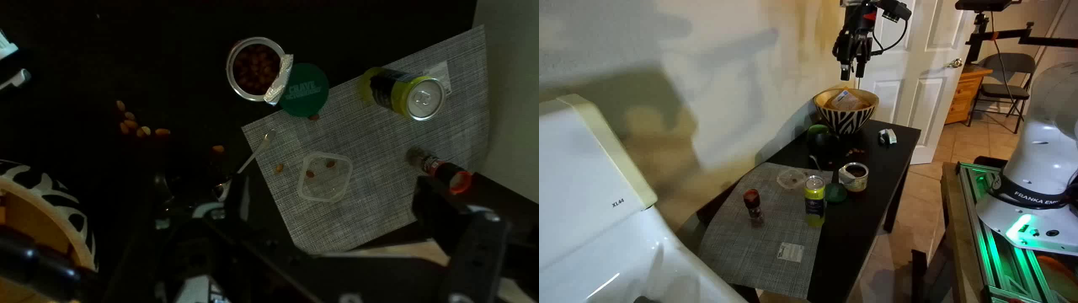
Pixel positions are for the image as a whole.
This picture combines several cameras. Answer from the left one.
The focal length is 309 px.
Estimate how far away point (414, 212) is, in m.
0.16
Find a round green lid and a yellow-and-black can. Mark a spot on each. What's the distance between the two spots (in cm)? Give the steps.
Round green lid: pixel (305, 88), depth ≈ 48.9 cm
Yellow-and-black can: pixel (398, 93), depth ≈ 39.9 cm
Offset in the image plane ≈ 11.2 cm
Depth offset = 48.9 − 39.9 = 9.0 cm
Distance = √(offset in the image plane² + depth offset²) = √(11.2² + 9.0²) = 14.4 cm
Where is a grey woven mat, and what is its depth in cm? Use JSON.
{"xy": [379, 172], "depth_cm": 58.1}
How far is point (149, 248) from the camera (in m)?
0.10
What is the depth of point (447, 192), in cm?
13.8
